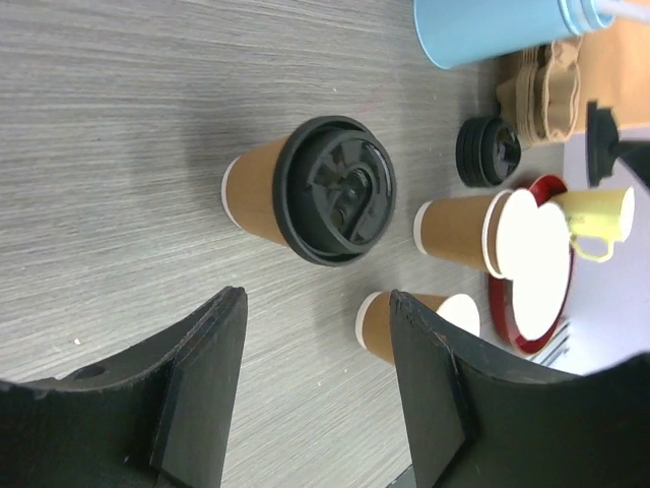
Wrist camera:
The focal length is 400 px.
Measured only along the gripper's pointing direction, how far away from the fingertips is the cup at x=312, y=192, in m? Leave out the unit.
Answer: 0.071
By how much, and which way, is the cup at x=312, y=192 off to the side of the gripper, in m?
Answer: left by 0.003
